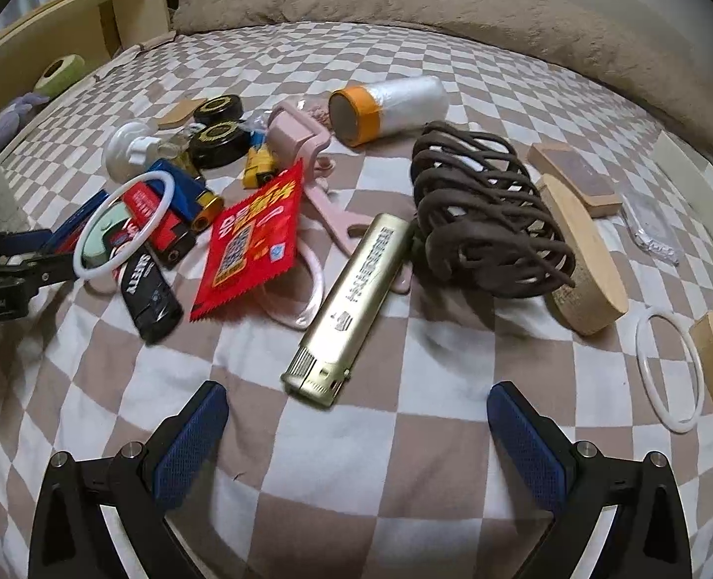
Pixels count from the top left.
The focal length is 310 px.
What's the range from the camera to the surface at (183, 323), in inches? 4.7 in.
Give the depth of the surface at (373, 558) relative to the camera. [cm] 7.0 cm.
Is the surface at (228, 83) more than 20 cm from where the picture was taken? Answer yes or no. Yes.
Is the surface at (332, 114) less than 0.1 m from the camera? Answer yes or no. No.
